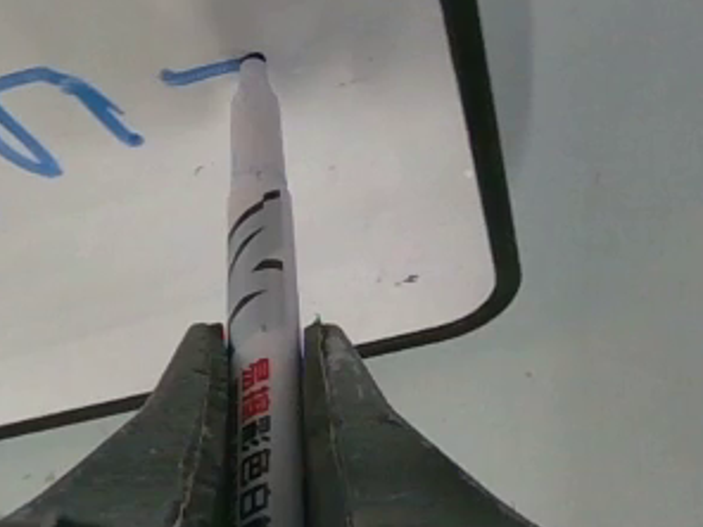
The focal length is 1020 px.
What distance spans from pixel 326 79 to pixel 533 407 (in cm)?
13.1

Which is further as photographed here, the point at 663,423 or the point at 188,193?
the point at 663,423

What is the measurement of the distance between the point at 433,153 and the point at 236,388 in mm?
87

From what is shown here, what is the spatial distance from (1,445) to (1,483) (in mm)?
11

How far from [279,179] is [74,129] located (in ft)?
0.147

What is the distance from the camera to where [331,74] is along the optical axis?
16.9cm

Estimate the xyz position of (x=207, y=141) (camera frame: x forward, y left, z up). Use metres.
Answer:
(0.179, 0.026, 0.022)

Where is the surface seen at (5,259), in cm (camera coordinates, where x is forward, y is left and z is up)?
(20.1, 7.0, 0.1)

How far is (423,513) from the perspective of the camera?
8.1 centimetres

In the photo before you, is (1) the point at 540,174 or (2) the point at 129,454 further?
(1) the point at 540,174

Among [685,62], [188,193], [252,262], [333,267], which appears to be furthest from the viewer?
[685,62]

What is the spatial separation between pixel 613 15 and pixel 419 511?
0.668 ft

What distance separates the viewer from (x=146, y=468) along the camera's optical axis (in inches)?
3.47

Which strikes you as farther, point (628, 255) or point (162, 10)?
point (628, 255)

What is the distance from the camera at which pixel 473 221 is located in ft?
0.668

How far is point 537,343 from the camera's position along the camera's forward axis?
0.880ft

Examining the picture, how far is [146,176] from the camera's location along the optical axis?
185 millimetres

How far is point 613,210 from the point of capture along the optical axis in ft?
0.864

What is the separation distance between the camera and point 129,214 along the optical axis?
193 mm

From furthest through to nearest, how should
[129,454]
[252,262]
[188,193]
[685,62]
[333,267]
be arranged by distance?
[685,62] > [333,267] > [188,193] > [252,262] > [129,454]

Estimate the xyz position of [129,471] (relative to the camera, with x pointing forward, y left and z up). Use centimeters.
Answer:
(8.7, 1.9, -1.8)

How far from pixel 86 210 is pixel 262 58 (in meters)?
0.050

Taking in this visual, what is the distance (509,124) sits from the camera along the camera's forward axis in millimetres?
263
